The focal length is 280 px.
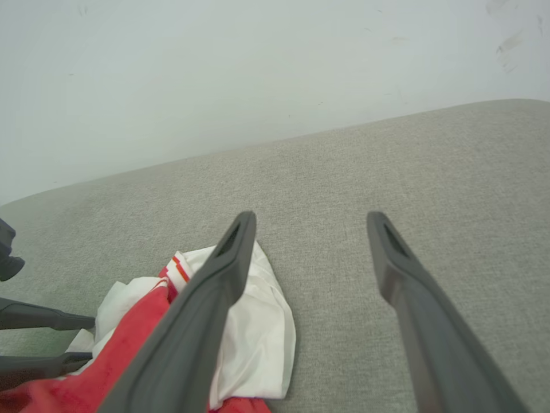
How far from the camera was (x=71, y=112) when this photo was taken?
0.665m

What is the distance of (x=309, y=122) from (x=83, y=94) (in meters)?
0.488

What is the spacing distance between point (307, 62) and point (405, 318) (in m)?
0.553

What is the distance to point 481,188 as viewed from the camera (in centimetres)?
24.7

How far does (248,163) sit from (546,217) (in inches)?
13.48

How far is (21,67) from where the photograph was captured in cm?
61.0

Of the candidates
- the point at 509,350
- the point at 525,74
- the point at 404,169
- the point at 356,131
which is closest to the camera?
the point at 509,350

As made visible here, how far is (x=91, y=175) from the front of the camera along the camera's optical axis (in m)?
0.784

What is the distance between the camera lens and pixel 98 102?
2.100ft

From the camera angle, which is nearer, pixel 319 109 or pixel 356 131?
pixel 356 131

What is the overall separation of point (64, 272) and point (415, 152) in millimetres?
429

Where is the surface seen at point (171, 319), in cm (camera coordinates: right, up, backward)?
(-2.4, -2.6, -6.8)

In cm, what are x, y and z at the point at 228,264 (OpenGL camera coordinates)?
(-1.3, -1.7, -8.5)

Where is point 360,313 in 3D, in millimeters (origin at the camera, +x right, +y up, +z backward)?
(62, -78, -199)

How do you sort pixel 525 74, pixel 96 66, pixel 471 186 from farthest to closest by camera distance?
pixel 96 66, pixel 525 74, pixel 471 186

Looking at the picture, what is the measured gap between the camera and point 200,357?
64mm

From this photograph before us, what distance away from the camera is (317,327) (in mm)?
202

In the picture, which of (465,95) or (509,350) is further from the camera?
(465,95)

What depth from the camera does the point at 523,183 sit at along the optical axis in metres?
0.237

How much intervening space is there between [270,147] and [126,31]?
0.370m

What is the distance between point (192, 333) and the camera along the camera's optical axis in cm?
6.6

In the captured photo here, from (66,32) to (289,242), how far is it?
24.43 inches
